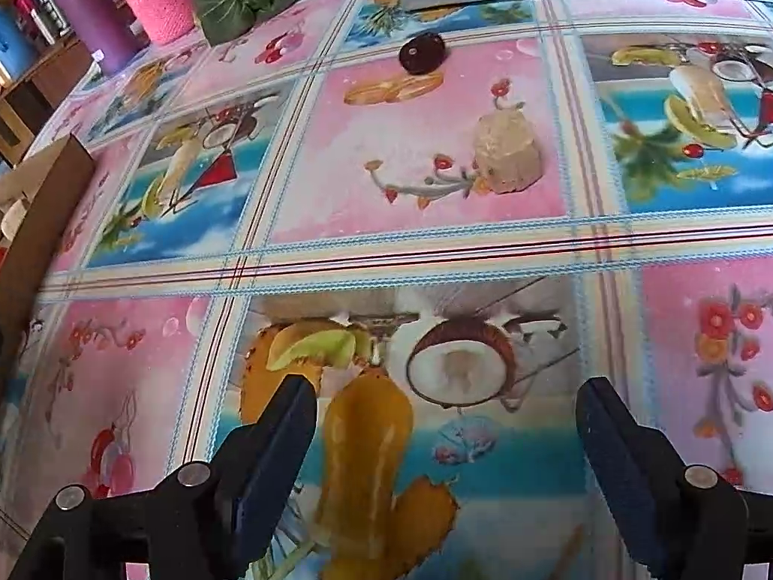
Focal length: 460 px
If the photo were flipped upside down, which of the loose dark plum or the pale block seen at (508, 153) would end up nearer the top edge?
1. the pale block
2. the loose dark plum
1
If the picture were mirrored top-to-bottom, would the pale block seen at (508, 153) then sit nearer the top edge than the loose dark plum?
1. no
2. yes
2
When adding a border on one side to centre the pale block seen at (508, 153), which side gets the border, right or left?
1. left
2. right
2
